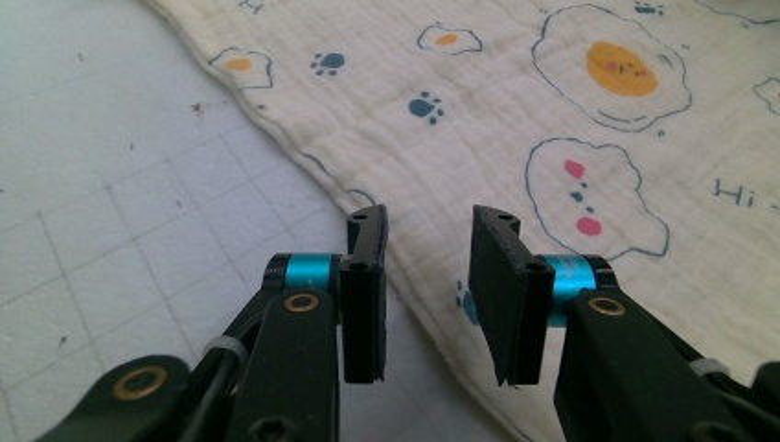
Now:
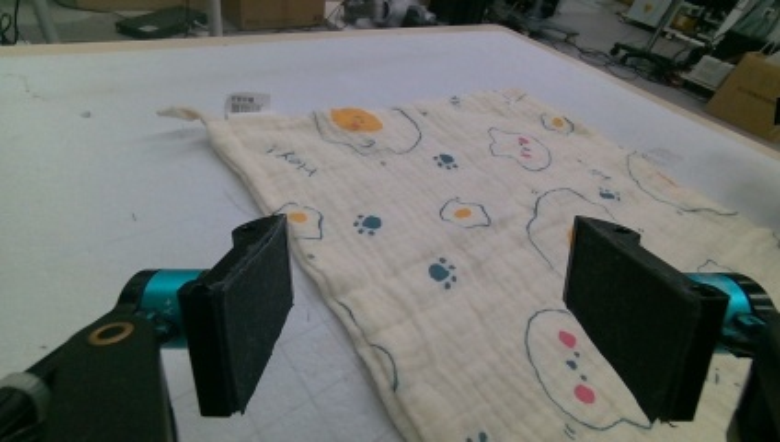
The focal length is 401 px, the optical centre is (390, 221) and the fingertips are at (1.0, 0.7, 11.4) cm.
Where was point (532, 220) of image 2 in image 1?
[538, 42]
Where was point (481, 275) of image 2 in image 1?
[473, 106]
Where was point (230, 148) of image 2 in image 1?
out of view
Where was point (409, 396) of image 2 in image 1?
[396, 234]
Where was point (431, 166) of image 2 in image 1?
out of view
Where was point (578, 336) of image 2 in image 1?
[587, 164]
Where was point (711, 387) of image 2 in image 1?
[744, 211]
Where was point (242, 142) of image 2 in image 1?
out of view
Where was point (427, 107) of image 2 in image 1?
out of view
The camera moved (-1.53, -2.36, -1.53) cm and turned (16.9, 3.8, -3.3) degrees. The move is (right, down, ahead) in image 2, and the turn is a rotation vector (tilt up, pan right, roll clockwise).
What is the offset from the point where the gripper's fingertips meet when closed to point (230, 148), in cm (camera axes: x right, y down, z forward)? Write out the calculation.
Match in image 1: out of view, so can't triangulate
Estimated depth ~ 23.7 cm
Right of the camera = (x - centre x) * depth / focal length = (230 - 390) * 23.7 / 401 = -9.5 cm
Down from the camera = (y - centre y) * depth / focal length = (148 - 221) * 23.7 / 401 = -4.3 cm
From the fingertips = (right, down, depth) - fingertips = (-9.5, -4.3, 23.7) - (1.0, 0.7, 11.4) = (-10.5, -5.0, 12.3) cm
Between the fingers? no
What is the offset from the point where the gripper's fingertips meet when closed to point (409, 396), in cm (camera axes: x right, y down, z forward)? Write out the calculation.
Match in image 1: (396, 234)
Lens distortion: small
Without the rotation = (396, 234) rotated by (-16.9, -3.8, 3.3) degrees = (364, 357)
Parallax in x = 364 - 409 = -45 px
Pixels from centre = 364 - 390 = -26 px
Depth = (focal length * move right - pixels from centre * move ahead) / parallax = (401 * (-1.53) - (-26) * (-1.53)) / (-45) = (-613.53 - 39.78) / (-45) = -653.31 / (-45) = 14.5 cm
Right of the camera = (x - centre x) * depth / focal length = (409 - 390) * 14.5 / 401 = 0.7 cm
Down from the camera = (y - centre y) * depth / focal length = (396 - 221) * 14.5 / 401 = 6.3 cm
From the fingertips = (right, down, depth) - fingertips = (0.7, 6.3, 14.5) - (1.0, 0.7, 11.4) = (-0.3, 5.6, 3.1) cm
Between the fingers? no
